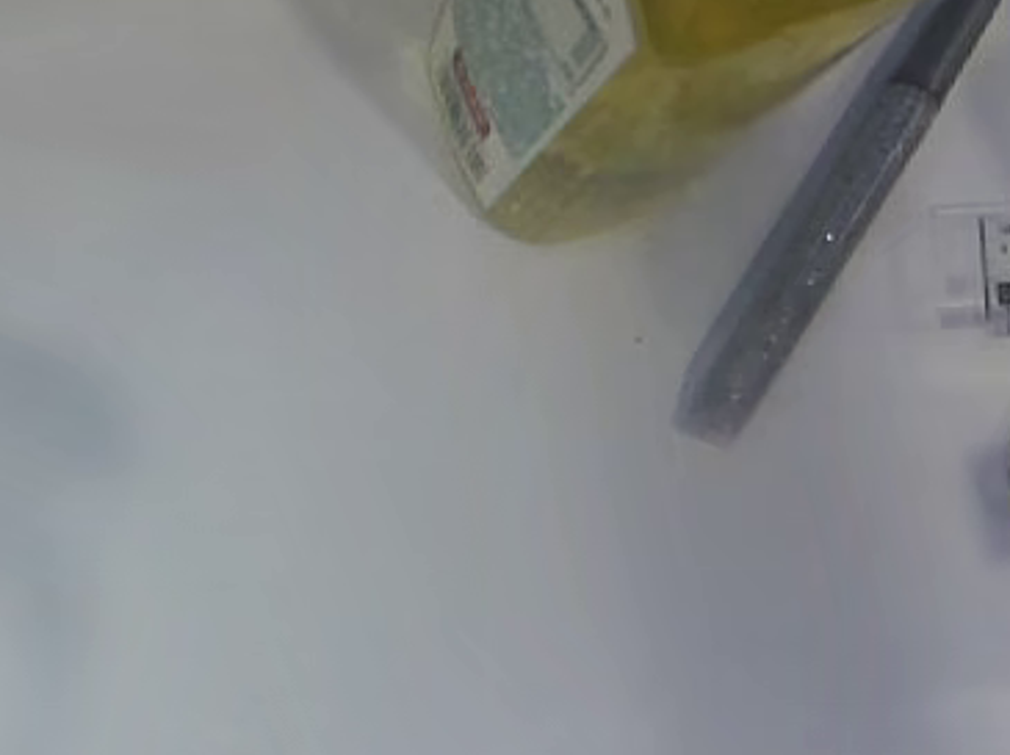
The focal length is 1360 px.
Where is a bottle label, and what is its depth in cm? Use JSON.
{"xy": [532, 31], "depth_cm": 23.7}
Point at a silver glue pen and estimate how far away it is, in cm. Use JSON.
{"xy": [823, 228], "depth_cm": 32.5}
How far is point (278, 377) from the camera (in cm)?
31.2
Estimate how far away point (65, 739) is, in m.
0.303
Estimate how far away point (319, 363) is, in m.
0.314
